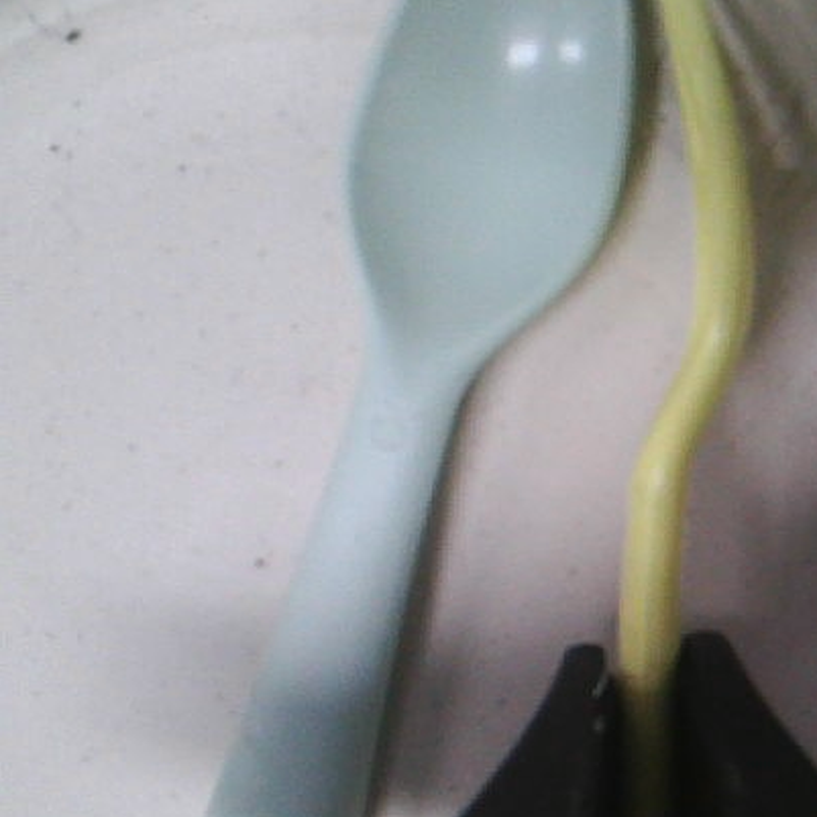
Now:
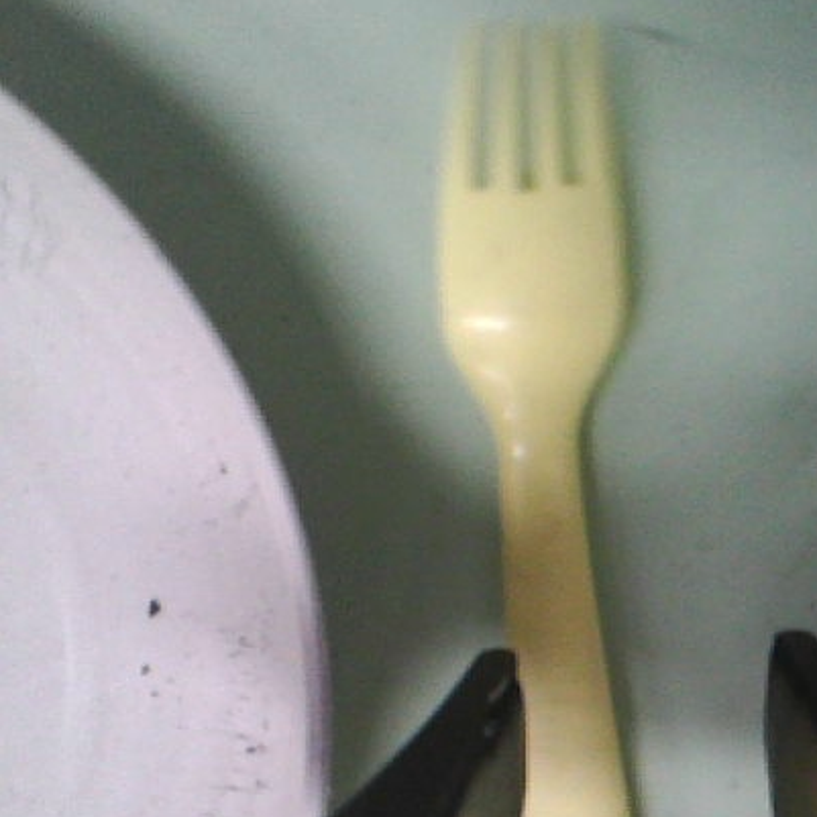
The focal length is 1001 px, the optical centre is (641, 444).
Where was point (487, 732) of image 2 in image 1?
on the gripper
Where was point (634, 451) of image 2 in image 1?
out of view
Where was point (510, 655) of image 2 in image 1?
on the gripper
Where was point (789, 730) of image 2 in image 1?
on the gripper
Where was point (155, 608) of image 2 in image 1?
out of view
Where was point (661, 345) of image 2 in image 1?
out of view
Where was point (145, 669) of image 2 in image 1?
out of view
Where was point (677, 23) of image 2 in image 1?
out of view
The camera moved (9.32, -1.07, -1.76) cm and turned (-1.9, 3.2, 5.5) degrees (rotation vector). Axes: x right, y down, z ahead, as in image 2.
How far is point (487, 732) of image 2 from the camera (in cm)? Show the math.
Same point in image 1: it moves with the camera, so can't triangulate
Depth by eye ≈ 9.2 cm
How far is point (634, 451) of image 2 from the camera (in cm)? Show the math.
Same point in image 1: out of view, so can't triangulate
Depth by eye ≈ 15.3 cm
